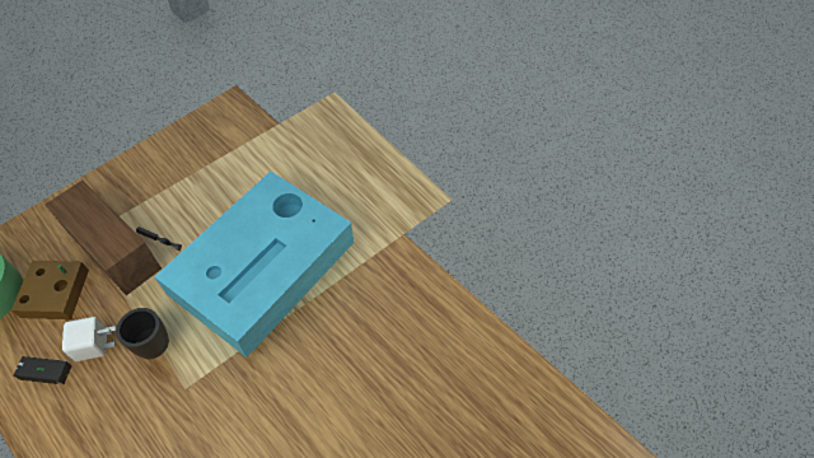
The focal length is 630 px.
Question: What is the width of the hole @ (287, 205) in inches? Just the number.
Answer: 1.6

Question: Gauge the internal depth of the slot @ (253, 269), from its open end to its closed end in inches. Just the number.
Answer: 0.5

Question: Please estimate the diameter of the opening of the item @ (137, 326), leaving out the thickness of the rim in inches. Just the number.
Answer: 1.7

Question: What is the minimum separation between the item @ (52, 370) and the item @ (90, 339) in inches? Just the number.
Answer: 0.2

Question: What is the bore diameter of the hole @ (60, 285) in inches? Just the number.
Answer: 0.7

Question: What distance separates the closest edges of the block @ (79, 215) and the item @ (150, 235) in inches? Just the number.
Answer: 0.4

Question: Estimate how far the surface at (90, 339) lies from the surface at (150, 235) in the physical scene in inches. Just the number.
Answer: 6.9

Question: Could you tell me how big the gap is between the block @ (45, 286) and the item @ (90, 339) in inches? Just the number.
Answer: 1.0

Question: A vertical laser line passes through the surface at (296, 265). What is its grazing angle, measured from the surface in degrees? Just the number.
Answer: 89

